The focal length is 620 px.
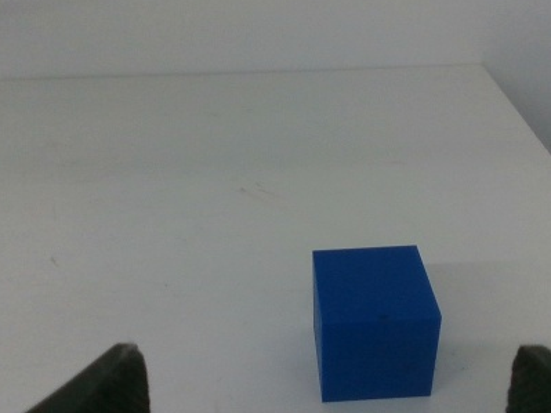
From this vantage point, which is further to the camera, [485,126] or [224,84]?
[224,84]

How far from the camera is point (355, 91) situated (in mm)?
583

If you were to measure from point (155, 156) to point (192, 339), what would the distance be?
8.05 inches

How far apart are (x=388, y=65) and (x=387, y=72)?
0.02 meters

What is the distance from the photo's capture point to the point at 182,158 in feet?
1.59

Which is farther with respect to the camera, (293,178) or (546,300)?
(293,178)

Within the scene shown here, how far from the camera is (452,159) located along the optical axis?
470mm

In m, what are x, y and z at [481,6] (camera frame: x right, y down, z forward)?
(0.199, -0.193, 0.603)

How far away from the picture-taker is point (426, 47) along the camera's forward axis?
0.62 metres

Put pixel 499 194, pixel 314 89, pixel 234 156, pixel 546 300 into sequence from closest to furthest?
pixel 546 300, pixel 499 194, pixel 234 156, pixel 314 89

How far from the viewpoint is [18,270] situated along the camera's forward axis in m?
0.37

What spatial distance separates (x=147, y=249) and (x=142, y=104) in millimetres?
222

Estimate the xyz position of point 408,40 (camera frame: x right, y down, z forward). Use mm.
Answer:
(131, -164, 619)

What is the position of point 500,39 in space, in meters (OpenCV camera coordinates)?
(0.223, -0.166, 0.619)

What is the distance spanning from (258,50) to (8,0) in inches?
9.37

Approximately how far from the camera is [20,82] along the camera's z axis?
0.62m

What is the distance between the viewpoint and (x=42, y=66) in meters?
0.63

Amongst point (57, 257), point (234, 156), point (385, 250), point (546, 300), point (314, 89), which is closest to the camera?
point (385, 250)

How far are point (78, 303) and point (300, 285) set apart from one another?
12.3 cm

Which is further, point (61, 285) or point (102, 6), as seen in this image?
point (102, 6)

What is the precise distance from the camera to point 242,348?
1.028 ft

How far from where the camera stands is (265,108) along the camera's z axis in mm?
555

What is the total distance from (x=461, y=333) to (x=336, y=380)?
78mm
